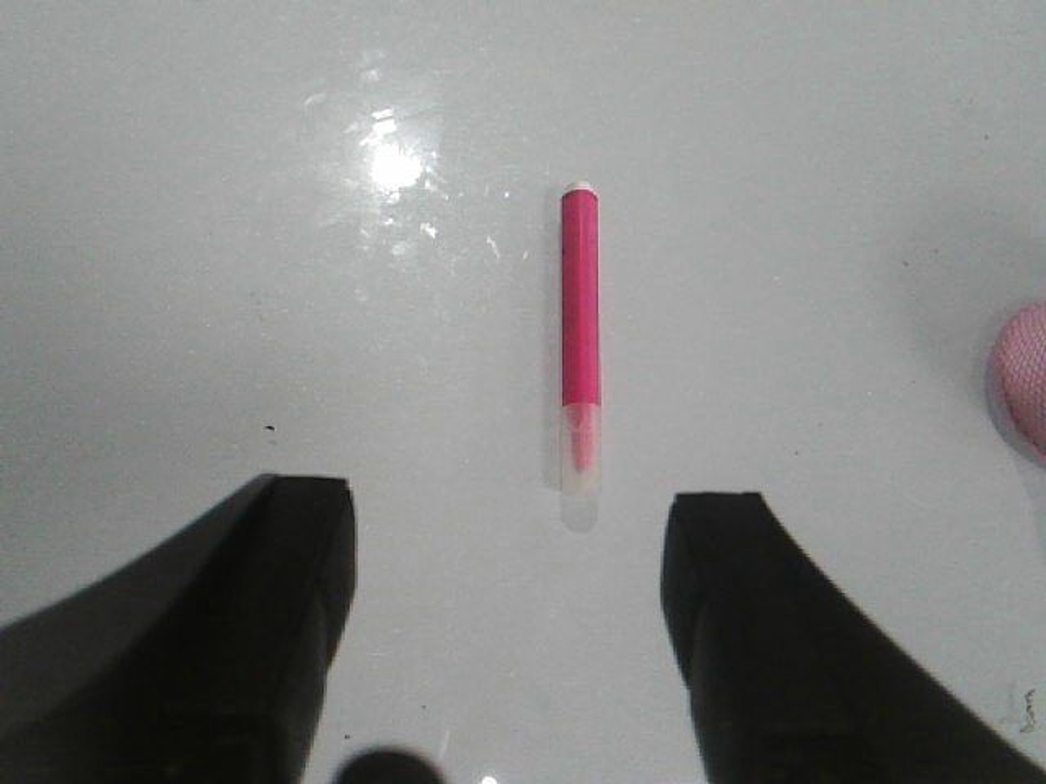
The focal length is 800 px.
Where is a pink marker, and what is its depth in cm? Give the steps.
Position in the image: (579, 428)
Edges: (581, 182), (581, 494)
Apparent size = 494 − 182 = 312 px
True size ≈ 12.9 cm
Depth = focal length × true size ÷ apparent size = 800 × 12.9 ÷ 312 = 33.1 cm
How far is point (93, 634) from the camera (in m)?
0.074
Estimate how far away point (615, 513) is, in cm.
31.6
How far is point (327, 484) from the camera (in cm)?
11.3
